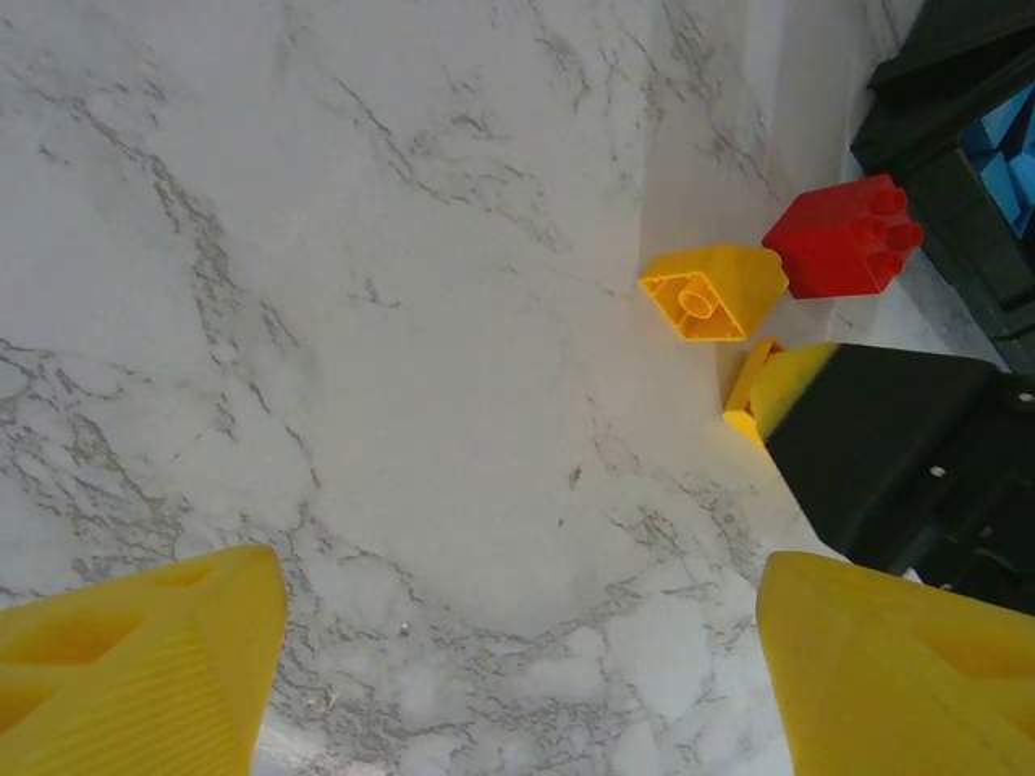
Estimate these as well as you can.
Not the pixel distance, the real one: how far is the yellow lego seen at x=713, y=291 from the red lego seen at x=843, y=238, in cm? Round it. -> 6 centimeters
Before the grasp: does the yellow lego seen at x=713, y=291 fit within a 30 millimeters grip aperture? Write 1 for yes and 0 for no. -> 0
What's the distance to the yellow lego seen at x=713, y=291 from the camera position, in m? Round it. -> 0.20 meters
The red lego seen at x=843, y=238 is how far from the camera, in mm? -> 226 millimeters
